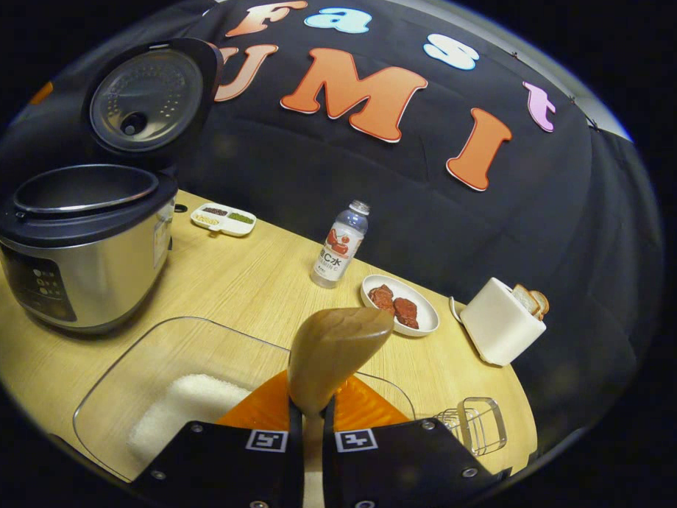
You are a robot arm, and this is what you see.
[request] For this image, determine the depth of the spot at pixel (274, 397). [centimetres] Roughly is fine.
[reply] 9cm.
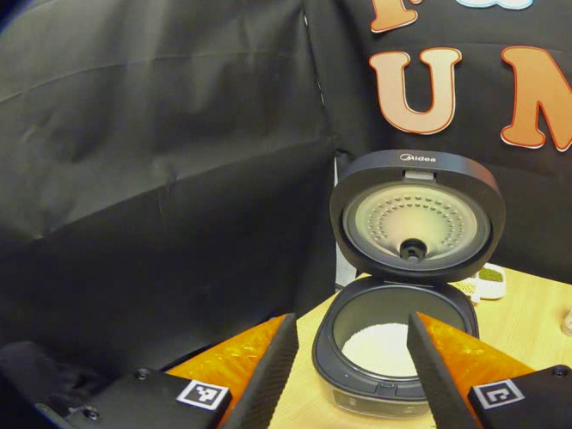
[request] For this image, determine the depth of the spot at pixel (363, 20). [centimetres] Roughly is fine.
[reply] 70cm.
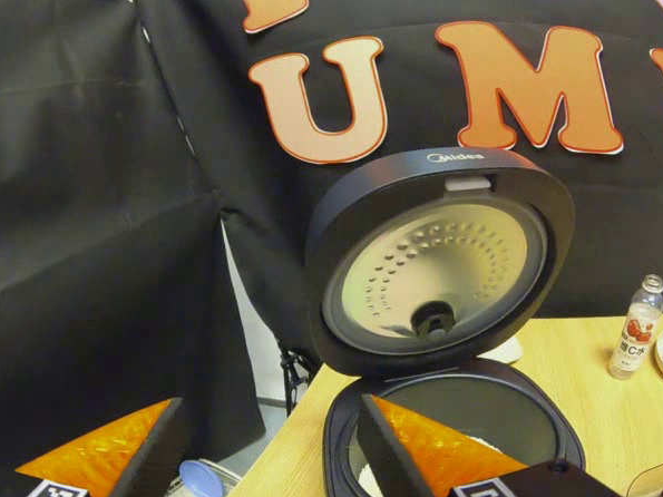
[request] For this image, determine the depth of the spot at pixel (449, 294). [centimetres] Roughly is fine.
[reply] 30cm.
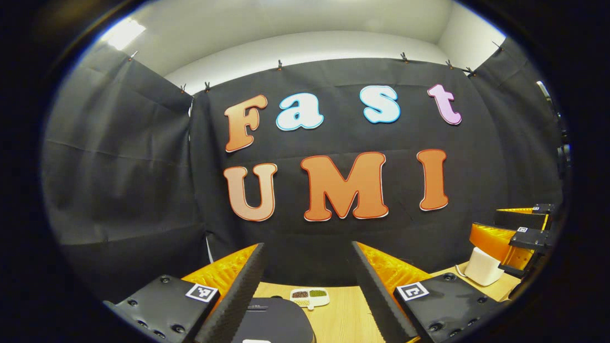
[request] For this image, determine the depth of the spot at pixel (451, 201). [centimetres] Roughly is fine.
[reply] 52cm.
